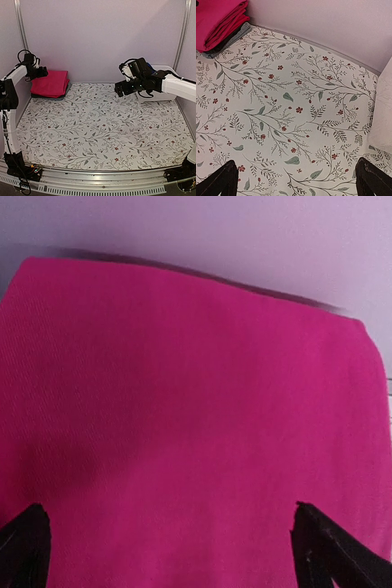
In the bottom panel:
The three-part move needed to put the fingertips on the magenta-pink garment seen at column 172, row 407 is 0.1 cm right, 0.3 cm up and 6.7 cm forward.
